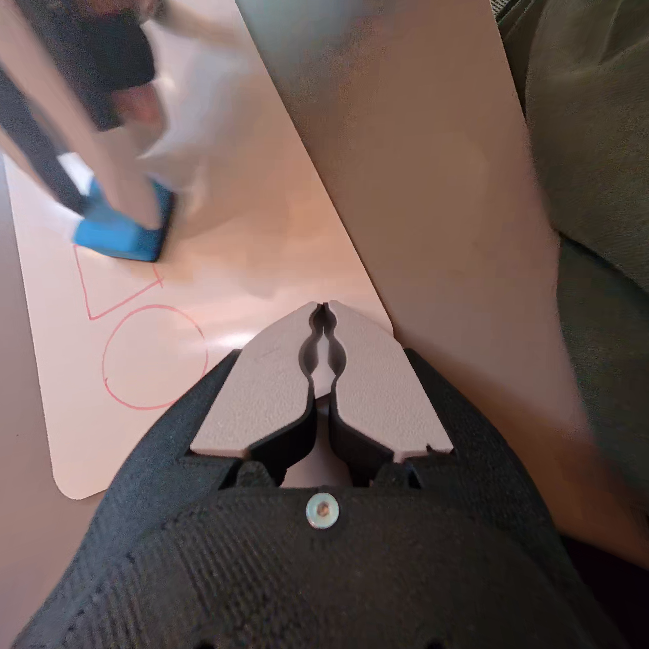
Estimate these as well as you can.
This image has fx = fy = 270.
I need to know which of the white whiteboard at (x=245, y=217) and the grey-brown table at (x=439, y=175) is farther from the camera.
The white whiteboard.
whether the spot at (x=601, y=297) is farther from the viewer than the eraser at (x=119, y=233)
No.
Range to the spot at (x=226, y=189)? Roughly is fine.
18 cm.
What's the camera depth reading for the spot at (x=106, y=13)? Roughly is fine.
11 cm.
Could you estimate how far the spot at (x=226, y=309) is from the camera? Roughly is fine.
16 cm.
